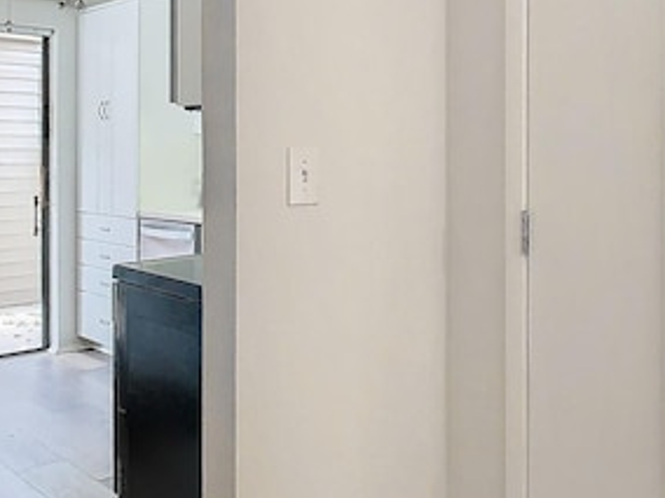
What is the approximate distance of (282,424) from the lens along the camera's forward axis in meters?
1.80

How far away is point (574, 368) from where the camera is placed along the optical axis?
178cm

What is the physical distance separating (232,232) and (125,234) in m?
3.70

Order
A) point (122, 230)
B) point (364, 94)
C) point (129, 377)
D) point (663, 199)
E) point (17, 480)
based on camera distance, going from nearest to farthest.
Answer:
point (663, 199) < point (364, 94) < point (129, 377) < point (17, 480) < point (122, 230)

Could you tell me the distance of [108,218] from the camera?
5.38 m

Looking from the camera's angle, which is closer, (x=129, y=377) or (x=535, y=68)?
(x=535, y=68)

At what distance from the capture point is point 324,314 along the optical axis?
6.09ft

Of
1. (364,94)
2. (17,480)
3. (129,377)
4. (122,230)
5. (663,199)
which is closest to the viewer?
(663,199)

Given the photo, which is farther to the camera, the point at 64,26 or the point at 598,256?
the point at 64,26

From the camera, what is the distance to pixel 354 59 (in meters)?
1.84

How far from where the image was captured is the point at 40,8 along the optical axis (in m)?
5.48

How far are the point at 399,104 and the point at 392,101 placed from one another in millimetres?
25

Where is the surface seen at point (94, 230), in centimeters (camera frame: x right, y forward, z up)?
(-154, 555, 14)

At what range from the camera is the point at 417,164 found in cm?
200

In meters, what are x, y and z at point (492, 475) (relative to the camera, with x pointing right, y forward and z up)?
(0.42, 2.01, -0.58)

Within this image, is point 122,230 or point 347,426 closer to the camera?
point 347,426

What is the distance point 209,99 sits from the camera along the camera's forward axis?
1708mm

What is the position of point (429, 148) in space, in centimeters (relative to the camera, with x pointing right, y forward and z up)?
(26, 202, 27)

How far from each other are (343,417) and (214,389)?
0.33 metres

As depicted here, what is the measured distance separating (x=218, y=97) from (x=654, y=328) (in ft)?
3.46

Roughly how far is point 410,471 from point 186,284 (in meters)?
0.77

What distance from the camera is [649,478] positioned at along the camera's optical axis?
165 cm

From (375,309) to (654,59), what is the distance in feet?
2.91
